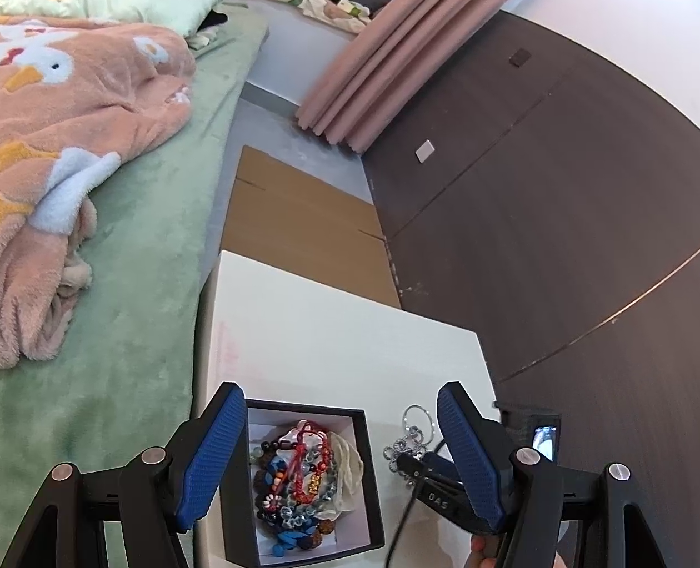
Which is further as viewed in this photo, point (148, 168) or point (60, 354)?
point (148, 168)

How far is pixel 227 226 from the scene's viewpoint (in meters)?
0.971

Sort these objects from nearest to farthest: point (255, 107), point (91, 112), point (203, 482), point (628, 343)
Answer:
point (203, 482) → point (91, 112) → point (628, 343) → point (255, 107)

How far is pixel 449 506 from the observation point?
0.215 meters

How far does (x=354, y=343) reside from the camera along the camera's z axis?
382mm

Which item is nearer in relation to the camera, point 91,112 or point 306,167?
point 91,112

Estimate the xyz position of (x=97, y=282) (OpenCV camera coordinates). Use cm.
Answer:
(-21.3, -0.4, 23.2)

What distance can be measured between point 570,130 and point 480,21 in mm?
798

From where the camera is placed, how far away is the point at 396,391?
15.01 inches

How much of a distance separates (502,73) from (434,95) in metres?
0.400

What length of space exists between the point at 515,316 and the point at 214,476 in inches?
36.82

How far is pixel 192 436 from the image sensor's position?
0.254 ft

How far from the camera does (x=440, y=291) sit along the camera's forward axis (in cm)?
112.9

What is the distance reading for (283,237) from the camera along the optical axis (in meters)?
1.096

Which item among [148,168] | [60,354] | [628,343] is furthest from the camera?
[628,343]

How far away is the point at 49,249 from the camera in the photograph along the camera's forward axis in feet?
0.595

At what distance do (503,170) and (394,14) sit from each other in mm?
828

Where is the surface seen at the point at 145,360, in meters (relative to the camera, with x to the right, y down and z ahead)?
(-0.161, 0.059, 0.231)

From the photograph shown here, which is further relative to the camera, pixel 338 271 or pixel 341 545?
pixel 338 271

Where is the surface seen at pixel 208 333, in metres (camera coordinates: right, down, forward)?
(-0.126, 0.043, 0.283)

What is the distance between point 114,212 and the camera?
0.276 m

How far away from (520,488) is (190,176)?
435mm

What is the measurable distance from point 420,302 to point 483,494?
3.747ft
